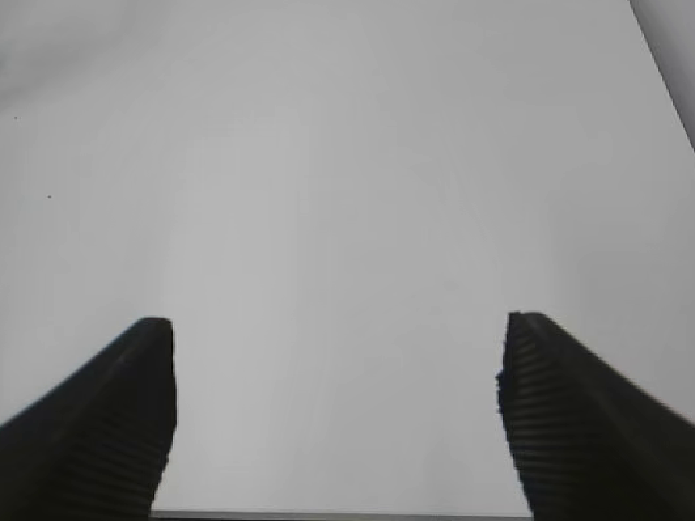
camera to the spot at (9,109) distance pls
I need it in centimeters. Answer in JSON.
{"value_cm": 45.5}
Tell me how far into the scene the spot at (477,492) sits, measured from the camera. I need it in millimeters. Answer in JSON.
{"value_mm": 340}
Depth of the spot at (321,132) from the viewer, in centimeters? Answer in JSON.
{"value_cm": 47.5}
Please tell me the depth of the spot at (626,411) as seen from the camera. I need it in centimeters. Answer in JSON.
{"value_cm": 8.5}
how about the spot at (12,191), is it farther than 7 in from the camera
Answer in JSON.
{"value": true}
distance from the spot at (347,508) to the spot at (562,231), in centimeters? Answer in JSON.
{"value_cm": 23.5}
